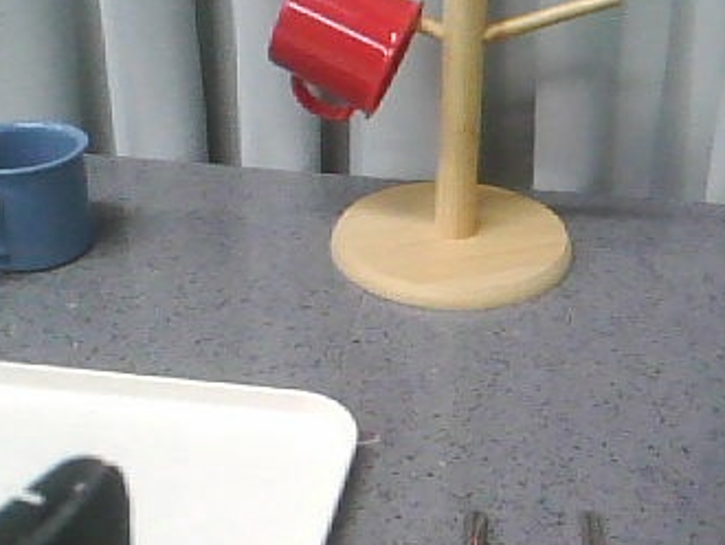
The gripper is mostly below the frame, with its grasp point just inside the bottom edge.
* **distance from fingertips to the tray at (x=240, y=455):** 15.4 inches
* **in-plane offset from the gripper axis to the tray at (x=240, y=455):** 4.2 inches left, then 7.7 inches down
